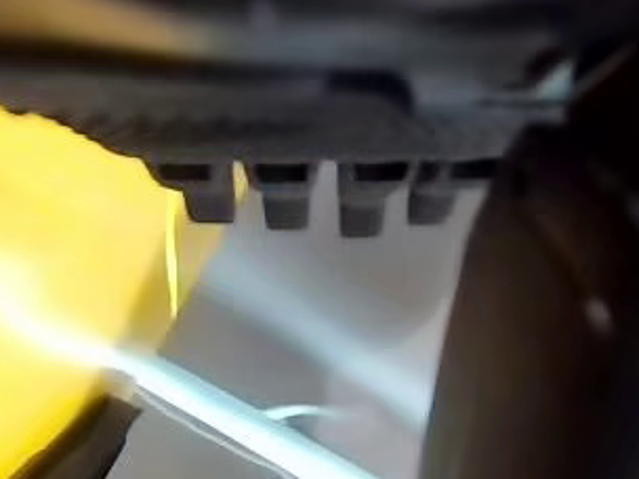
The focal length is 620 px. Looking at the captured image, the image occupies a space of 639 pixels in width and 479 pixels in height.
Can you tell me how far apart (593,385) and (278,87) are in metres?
0.035

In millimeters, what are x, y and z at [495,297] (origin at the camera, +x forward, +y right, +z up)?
(61, 17, -6)

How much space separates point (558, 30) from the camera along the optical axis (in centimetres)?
4.8

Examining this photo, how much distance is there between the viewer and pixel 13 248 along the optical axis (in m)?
0.214

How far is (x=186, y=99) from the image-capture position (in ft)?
0.184

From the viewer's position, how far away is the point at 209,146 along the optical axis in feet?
0.242

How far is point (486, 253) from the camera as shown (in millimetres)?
64

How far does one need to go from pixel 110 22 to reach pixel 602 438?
4.9 cm

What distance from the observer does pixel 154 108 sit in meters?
0.059

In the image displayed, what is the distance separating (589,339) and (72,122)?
5.2cm

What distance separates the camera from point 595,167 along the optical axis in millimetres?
50

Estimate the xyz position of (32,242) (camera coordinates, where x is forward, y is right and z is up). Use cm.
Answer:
(22.4, -10.2, -0.1)

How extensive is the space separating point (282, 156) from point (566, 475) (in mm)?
48

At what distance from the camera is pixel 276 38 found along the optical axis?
4.9 cm

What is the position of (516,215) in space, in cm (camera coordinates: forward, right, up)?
(5.9, 1.9, 0.2)

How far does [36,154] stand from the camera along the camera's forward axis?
20.1 centimetres
